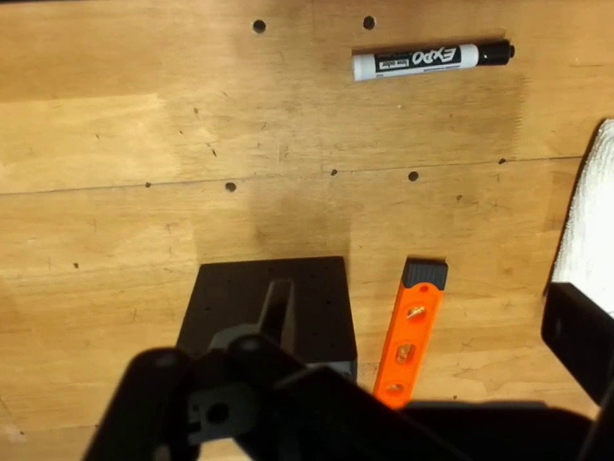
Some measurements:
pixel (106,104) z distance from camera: 37.4 cm
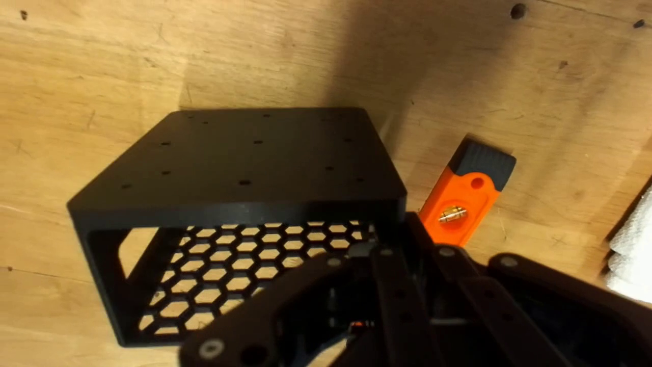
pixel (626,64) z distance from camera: 25.0 cm
